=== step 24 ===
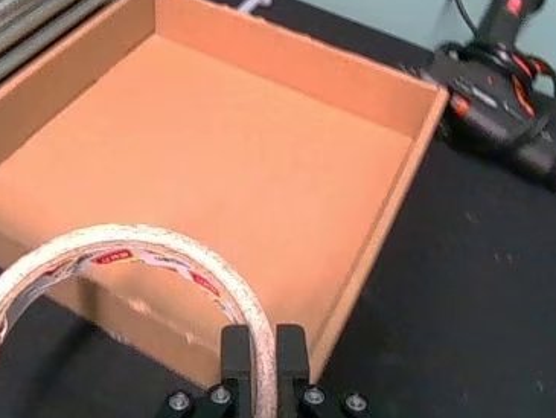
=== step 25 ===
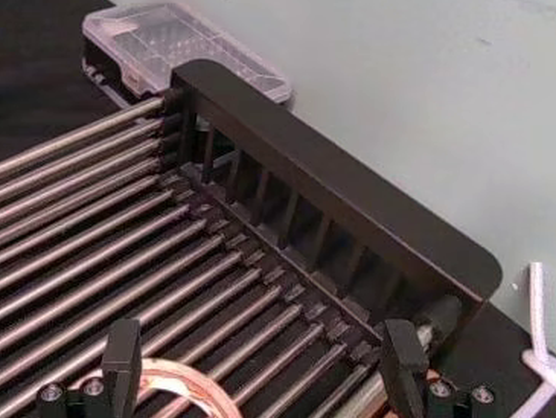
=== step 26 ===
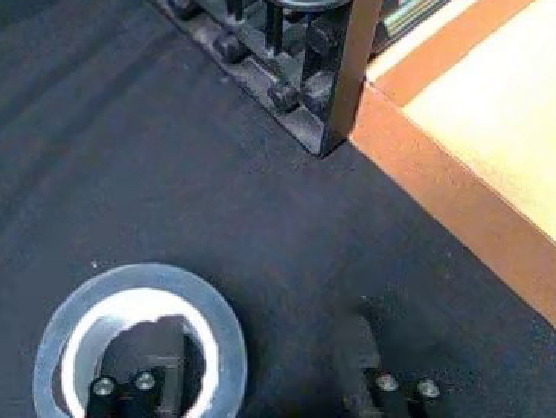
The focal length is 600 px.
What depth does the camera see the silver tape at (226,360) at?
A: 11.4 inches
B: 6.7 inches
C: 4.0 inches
B: 6.7 inches
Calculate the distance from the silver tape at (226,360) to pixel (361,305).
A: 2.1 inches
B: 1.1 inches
A: 2.1 inches
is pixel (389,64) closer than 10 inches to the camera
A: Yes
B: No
A: Yes
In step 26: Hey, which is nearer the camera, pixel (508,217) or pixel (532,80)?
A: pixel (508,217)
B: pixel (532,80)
A: pixel (508,217)
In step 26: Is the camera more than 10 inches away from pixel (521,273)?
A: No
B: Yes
A: No
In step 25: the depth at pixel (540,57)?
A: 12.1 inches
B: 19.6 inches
A: 12.1 inches
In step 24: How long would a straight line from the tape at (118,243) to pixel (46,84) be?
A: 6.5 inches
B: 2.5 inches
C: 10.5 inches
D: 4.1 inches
A: 6.5 inches
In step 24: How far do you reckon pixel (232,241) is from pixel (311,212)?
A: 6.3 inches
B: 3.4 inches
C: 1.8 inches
C: 1.8 inches
